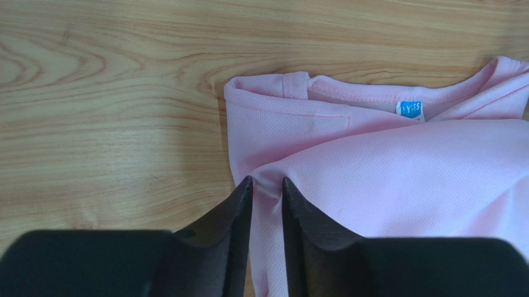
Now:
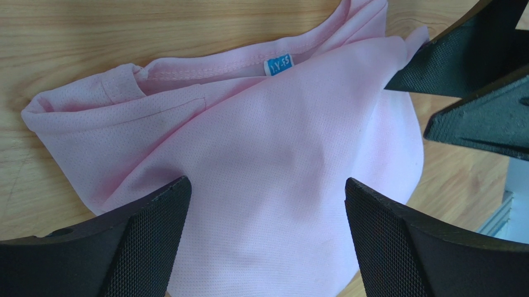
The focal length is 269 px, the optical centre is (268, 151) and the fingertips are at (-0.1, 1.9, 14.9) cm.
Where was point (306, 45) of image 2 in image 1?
[437, 98]
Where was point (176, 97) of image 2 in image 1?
[328, 109]
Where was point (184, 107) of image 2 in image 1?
[331, 119]
